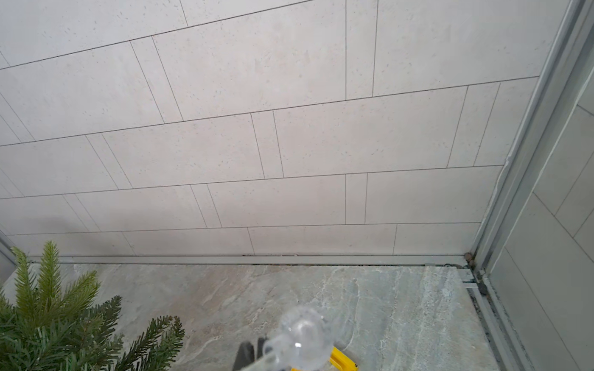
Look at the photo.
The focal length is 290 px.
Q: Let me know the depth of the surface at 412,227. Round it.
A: 61 centimeters
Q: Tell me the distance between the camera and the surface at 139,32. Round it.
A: 39 centimeters
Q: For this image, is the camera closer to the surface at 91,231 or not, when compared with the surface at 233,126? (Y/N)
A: N
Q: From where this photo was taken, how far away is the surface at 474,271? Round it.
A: 60 centimeters
